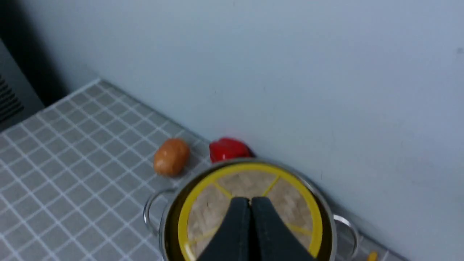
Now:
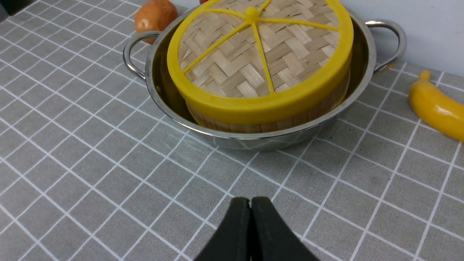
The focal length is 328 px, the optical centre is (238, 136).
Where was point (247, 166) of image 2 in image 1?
out of view
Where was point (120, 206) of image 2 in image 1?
out of view
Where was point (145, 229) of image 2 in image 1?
out of view
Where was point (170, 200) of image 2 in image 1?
out of view
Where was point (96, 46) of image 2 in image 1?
[116, 164]
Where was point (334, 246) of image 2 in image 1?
out of view
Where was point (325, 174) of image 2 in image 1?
out of view
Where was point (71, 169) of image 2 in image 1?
out of view
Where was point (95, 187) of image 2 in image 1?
out of view
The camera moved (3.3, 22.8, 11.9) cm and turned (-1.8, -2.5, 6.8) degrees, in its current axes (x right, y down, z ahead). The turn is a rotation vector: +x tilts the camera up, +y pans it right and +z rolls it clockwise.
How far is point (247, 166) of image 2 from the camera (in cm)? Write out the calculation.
In image 1: out of view, so can't triangulate
Estimated depth ~ 39.3 cm
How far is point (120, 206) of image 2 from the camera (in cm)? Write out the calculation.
In image 1: out of view, so can't triangulate
Estimated depth ~ 38.5 cm
